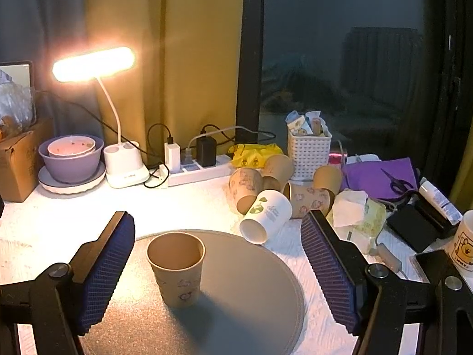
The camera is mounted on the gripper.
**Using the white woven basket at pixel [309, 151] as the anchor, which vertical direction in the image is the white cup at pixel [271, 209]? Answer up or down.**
down

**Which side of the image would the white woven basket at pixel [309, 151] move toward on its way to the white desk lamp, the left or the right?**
left

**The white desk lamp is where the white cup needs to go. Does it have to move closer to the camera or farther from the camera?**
farther

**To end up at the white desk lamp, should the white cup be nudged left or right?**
left

